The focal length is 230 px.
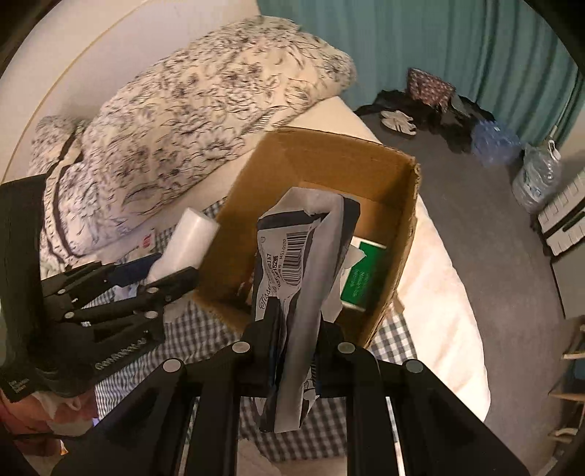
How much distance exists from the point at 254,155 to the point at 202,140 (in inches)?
8.71

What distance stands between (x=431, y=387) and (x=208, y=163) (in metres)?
0.511

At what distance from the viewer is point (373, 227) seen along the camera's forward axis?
1.104 feet

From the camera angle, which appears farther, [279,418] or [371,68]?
[371,68]

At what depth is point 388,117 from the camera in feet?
3.542

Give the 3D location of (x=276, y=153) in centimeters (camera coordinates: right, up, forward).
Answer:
(-2.4, 13.7, 31.7)

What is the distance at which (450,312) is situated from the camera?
26.7 centimetres

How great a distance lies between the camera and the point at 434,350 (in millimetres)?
252

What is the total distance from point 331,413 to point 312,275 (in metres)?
0.285

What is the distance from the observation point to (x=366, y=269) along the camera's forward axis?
9.83 inches

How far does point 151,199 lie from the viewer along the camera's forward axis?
43.5 cm

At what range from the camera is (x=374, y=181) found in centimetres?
30.2

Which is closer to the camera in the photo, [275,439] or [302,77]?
[275,439]

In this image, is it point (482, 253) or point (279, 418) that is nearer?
point (279, 418)

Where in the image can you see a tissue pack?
[304, 278]

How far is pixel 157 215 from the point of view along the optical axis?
47.8cm

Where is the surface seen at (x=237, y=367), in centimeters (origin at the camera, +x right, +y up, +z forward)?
(-1.9, -4.2, 6.8)

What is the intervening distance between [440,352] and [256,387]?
0.311m
